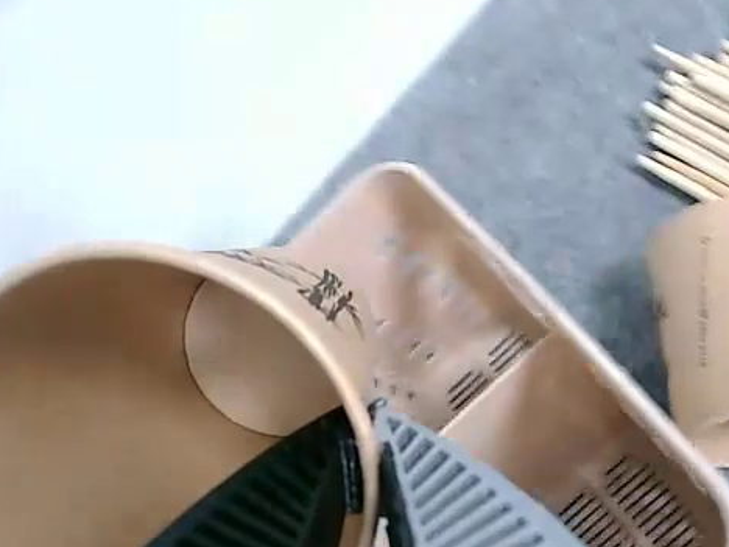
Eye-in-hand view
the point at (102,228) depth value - 39.1 cm
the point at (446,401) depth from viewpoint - 34.1 cm
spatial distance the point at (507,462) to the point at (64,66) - 26.6 cm
